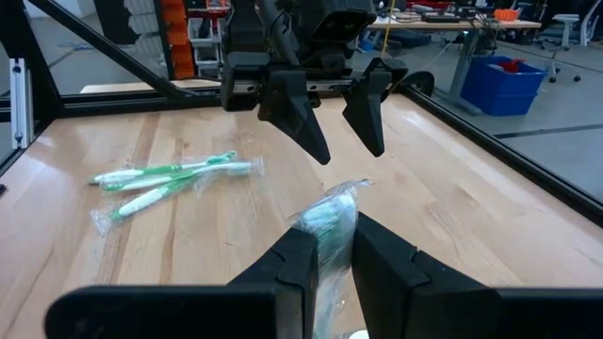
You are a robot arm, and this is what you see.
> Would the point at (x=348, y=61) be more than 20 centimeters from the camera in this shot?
yes
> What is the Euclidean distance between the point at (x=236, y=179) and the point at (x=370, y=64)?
23 centimeters
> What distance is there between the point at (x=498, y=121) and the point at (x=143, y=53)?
301 centimeters
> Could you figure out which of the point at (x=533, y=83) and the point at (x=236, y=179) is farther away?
the point at (x=533, y=83)
